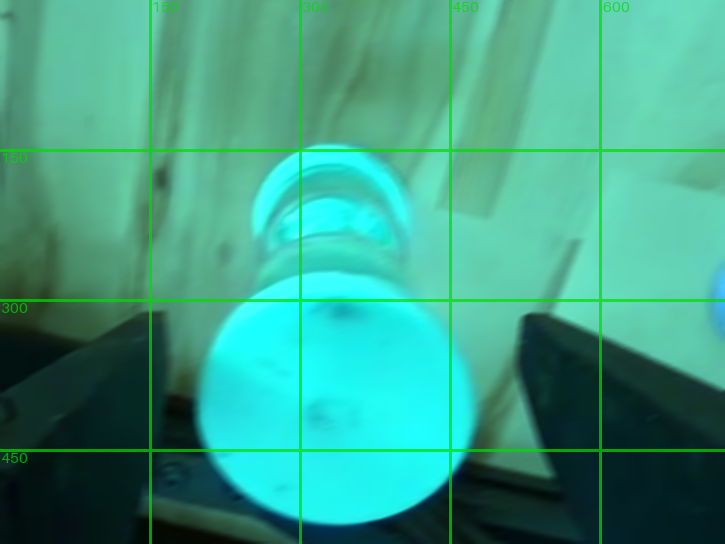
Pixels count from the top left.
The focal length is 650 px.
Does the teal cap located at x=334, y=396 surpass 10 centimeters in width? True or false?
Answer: false
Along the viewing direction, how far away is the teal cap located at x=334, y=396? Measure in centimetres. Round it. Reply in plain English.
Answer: The camera is 10 centimeters from the teal cap located at x=334, y=396.
